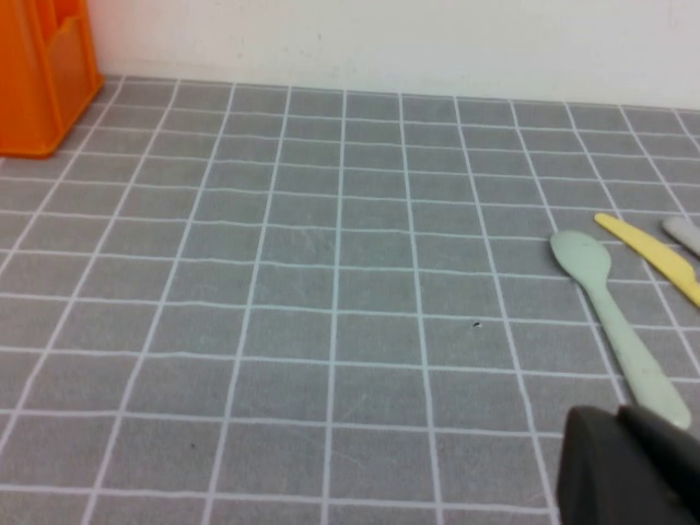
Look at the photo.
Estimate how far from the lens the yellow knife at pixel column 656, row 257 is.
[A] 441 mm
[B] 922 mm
[A] 441 mm

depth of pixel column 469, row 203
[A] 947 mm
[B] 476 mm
[B] 476 mm

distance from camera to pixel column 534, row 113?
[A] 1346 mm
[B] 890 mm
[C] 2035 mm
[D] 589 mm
[D] 589 mm

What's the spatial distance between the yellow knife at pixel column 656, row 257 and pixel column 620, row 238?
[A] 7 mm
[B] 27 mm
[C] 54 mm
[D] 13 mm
[B] 27 mm

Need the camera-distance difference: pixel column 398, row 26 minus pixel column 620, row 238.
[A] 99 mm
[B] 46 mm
[A] 99 mm

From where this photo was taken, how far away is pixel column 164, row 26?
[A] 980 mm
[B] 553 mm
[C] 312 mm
[B] 553 mm

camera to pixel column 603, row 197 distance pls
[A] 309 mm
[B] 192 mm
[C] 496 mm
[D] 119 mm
[C] 496 mm

